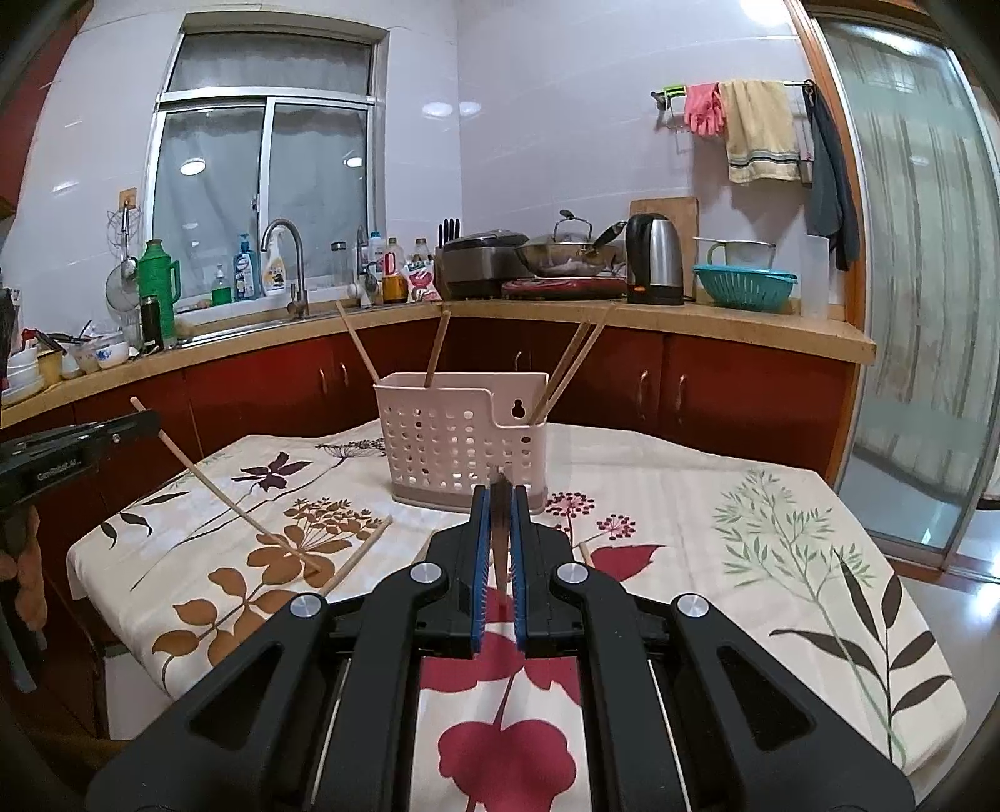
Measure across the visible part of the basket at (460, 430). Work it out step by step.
Physical size: about 15.7 cm
Opposite edges: (459, 510), (461, 373)
Size in pixels = sqrt((461 - 459)^2 + (510 - 373)^2) = 137 px
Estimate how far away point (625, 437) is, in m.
0.640
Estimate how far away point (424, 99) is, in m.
1.485
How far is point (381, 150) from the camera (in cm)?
146.0
